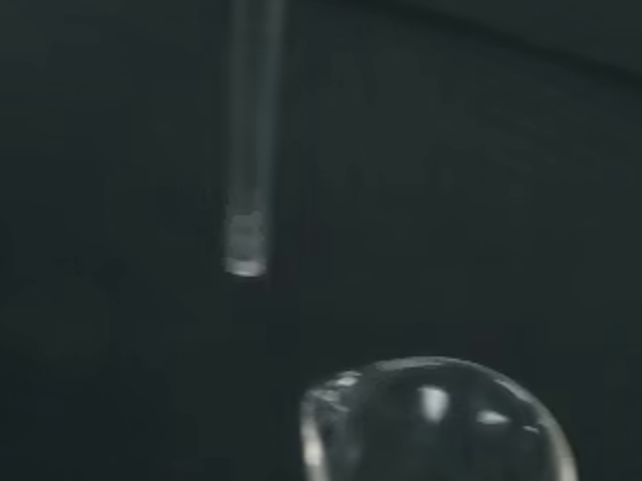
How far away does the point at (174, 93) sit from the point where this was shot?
about 561 millimeters
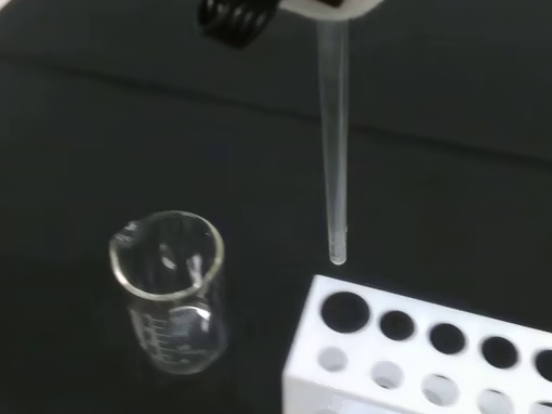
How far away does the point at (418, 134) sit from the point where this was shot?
about 629 millimeters
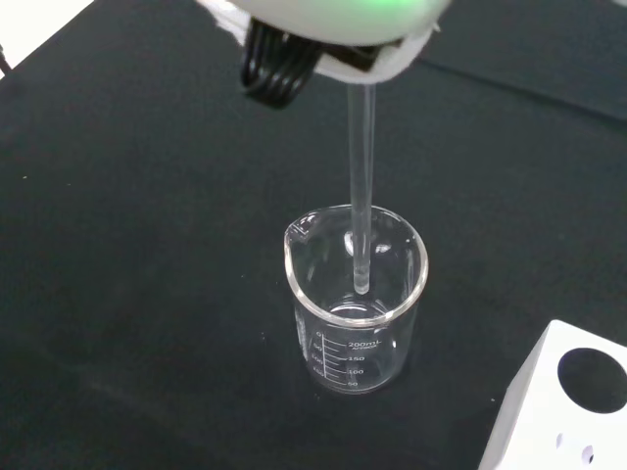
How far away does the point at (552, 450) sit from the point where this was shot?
about 242 millimeters
